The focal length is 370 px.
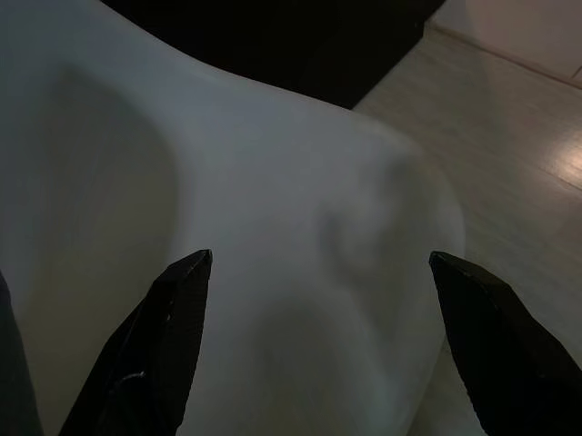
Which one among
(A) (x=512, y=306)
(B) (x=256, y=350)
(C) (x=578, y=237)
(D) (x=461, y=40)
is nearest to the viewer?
(A) (x=512, y=306)

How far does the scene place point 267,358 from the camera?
0.950 ft

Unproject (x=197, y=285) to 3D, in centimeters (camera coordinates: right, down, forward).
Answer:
(-2.4, 2.0, 9.8)

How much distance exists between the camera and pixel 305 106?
14.39 inches

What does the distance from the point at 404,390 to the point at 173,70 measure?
0.373 meters

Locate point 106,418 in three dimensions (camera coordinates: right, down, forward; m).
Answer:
(-0.031, 0.035, 0.062)

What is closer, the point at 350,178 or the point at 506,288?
the point at 506,288

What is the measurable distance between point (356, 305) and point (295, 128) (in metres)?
0.178

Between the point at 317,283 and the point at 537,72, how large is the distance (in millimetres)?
793

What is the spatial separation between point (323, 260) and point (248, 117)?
0.171m

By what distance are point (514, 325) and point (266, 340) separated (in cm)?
24.4

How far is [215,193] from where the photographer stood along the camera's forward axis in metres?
0.367

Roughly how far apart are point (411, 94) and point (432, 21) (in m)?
0.209

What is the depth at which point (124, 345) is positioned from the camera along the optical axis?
7.2cm

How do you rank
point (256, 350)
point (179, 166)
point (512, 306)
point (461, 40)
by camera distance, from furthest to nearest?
point (461, 40)
point (179, 166)
point (256, 350)
point (512, 306)

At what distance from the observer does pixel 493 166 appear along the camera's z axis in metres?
0.751

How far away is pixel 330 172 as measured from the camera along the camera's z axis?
337 mm

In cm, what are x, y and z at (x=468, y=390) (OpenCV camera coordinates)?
(4.3, 4.4, 8.9)

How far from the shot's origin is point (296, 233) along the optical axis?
325mm

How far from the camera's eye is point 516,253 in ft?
2.132

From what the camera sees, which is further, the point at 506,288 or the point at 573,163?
the point at 573,163

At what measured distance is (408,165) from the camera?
0.316 meters

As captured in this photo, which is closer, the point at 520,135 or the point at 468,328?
the point at 468,328
